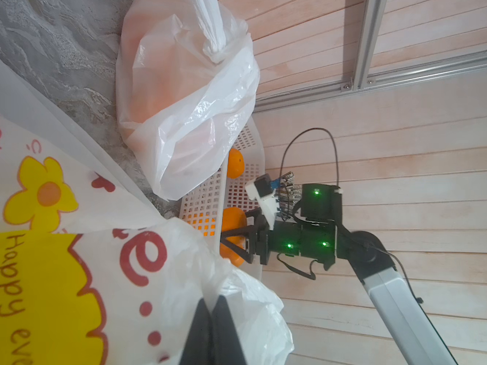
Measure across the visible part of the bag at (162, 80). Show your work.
Real span ~ 18.8 cm
Opposite edges: (116, 106), (249, 34)
Apparent span = sqrt((249 - 116)**2 + (106 - 34)**2) = 151 px
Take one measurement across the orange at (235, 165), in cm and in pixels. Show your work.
Real span ~ 6.6 cm
Opposite edges: (235, 178), (237, 150)
Apparent span = sqrt((237 - 235)**2 + (178 - 150)**2) = 28 px
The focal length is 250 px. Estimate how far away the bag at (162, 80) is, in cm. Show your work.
Distance from the camera = focal length * real span / apparent span = 250 * 18.8 / 151 = 31.1 cm
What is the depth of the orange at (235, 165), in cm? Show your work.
Distance from the camera = focal length * real span / apparent span = 250 * 6.6 / 28 = 58.9 cm
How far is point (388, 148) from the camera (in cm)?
68.0
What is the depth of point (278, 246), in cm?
44.0
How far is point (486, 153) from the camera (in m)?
0.601
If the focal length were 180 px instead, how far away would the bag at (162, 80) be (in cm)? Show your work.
Distance from the camera = focal length * real span / apparent span = 180 * 18.8 / 151 = 22.4 cm
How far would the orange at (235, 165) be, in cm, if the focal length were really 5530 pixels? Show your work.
Distance from the camera = focal length * real span / apparent span = 5530 * 6.6 / 28 = 1303.5 cm
